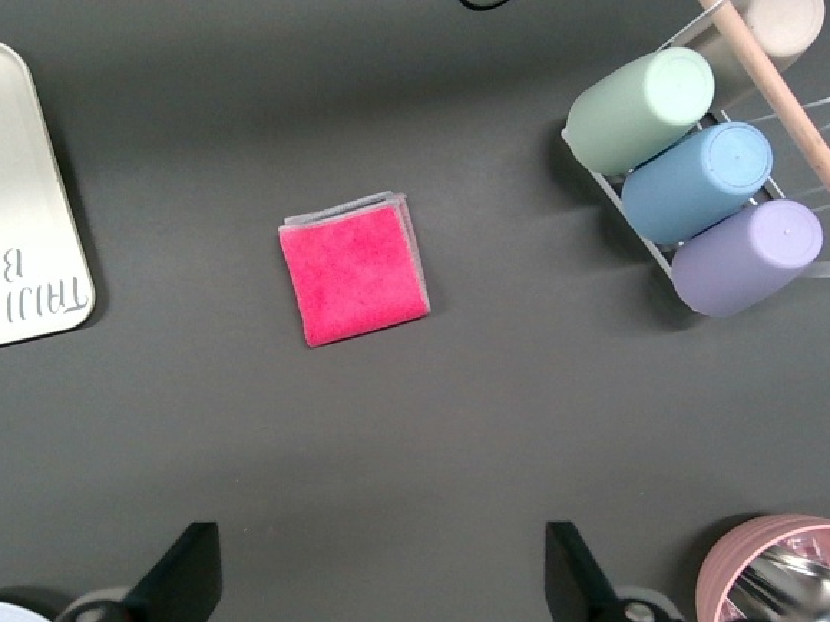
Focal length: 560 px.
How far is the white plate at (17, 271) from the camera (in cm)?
51.6
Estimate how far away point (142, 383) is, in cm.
54.4
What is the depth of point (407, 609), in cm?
57.7
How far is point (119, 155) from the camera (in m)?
0.519
